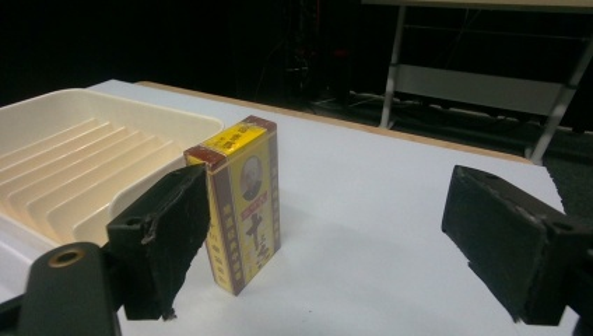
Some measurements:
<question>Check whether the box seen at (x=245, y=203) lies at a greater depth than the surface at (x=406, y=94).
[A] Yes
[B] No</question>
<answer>[B]</answer>
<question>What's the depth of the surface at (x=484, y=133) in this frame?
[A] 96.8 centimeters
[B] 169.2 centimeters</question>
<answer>[B]</answer>
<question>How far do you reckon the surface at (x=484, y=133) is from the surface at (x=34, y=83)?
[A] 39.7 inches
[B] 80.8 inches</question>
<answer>[B]</answer>
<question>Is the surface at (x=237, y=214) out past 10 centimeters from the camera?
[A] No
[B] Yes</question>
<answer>[B]</answer>
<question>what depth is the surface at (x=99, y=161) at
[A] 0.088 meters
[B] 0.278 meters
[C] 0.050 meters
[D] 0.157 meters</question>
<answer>[B]</answer>
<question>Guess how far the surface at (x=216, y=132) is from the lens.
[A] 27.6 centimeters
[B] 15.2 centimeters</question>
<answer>[A]</answer>
